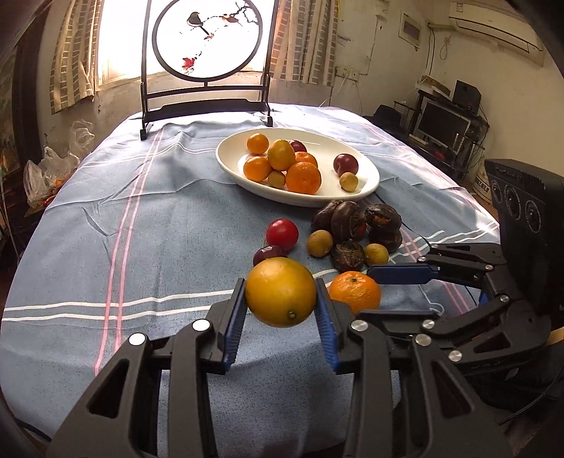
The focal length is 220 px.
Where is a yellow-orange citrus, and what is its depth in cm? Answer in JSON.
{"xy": [281, 291], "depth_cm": 9.5}
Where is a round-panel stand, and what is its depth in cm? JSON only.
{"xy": [206, 102], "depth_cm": 49.8}
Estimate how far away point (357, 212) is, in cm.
19.7
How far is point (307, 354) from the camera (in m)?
0.122
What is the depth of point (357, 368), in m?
0.064
